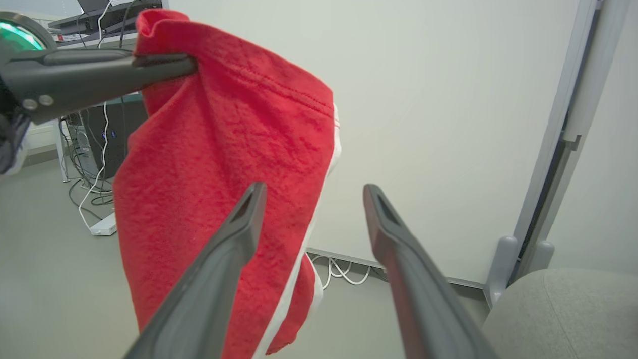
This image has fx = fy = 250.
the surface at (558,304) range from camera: 12 in
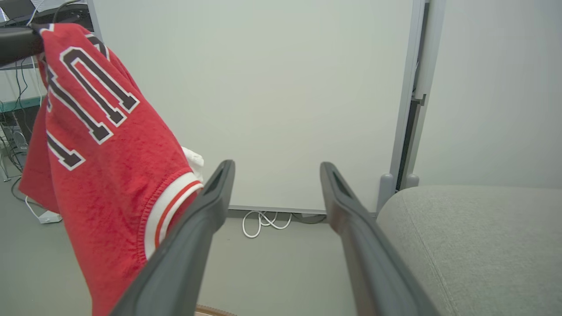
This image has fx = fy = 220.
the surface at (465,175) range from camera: 27 in
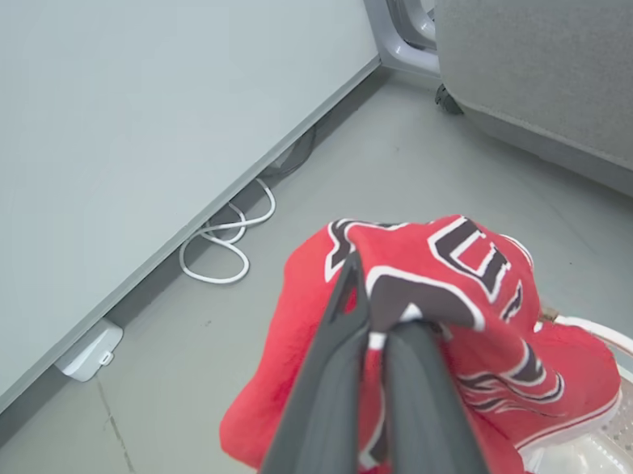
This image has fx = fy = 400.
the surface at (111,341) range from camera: 27 in
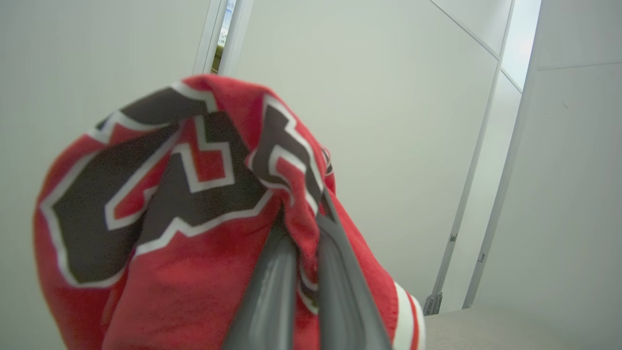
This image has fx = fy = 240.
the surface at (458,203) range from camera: 42 in
